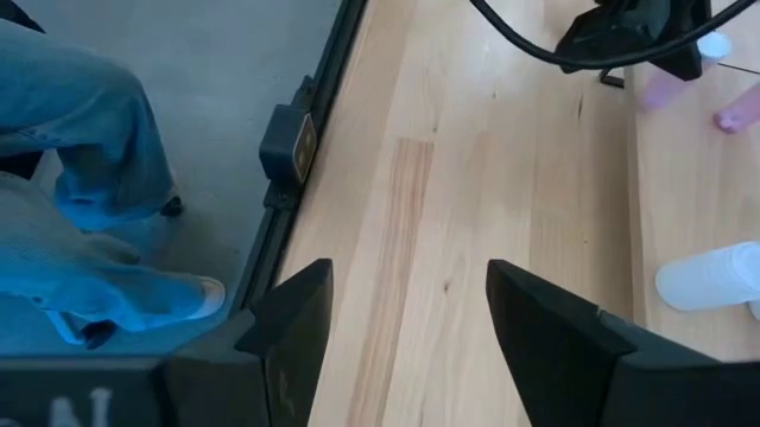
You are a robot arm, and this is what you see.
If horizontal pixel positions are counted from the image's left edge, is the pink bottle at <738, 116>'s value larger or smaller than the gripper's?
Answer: larger
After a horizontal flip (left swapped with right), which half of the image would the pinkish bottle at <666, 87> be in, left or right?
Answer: left
